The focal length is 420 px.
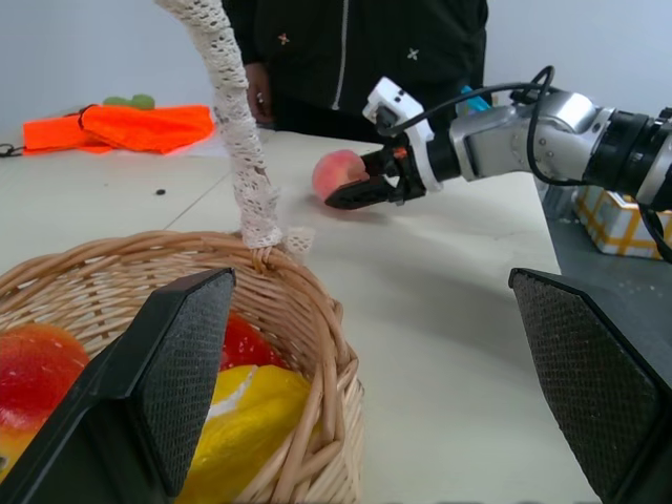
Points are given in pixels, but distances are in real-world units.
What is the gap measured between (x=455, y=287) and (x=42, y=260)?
293 millimetres

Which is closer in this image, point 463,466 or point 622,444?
point 622,444

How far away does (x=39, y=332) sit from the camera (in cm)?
19.4

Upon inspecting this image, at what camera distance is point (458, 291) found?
1.152 feet

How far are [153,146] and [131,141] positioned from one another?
0.034m

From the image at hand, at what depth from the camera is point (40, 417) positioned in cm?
16.1

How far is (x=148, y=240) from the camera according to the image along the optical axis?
23.3 cm

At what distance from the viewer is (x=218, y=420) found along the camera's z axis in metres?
0.175

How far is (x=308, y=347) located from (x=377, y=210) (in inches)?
11.24

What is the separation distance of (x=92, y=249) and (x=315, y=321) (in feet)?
0.456

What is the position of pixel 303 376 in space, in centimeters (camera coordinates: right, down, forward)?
(-1.8, 6.7, 22.6)

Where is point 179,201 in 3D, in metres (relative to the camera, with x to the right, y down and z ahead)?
(-0.185, -0.062, 0.487)

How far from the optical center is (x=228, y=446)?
164 mm

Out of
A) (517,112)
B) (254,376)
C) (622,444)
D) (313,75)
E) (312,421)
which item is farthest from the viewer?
(313,75)

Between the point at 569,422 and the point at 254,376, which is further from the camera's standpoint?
the point at 254,376

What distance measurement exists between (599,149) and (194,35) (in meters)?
0.290

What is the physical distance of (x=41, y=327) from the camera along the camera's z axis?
7.81 inches

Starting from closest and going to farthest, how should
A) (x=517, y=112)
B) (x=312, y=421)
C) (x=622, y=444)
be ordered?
(x=622, y=444), (x=312, y=421), (x=517, y=112)

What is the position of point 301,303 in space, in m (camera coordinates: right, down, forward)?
(-0.017, 0.025, 0.203)

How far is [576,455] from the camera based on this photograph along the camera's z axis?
7.7 centimetres

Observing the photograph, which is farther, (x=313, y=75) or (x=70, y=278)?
(x=313, y=75)

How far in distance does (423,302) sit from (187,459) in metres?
0.281

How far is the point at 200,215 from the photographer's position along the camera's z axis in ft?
1.498
